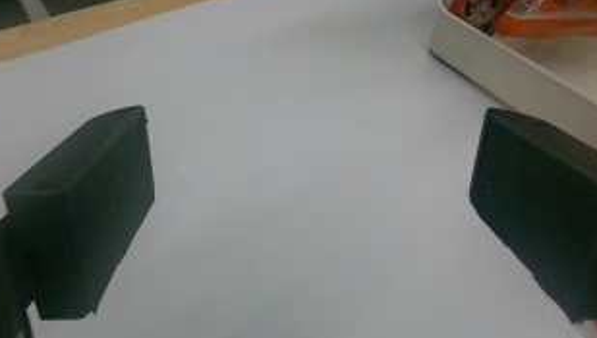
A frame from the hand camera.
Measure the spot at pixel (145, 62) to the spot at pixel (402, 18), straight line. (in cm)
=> About 27.1 cm.
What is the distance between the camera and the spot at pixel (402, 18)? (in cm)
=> About 44.9 cm.
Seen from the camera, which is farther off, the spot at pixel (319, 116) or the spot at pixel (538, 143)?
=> The spot at pixel (319, 116).
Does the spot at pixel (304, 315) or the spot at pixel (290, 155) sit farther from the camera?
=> The spot at pixel (290, 155).
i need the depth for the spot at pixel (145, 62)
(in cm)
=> About 35.1 cm.
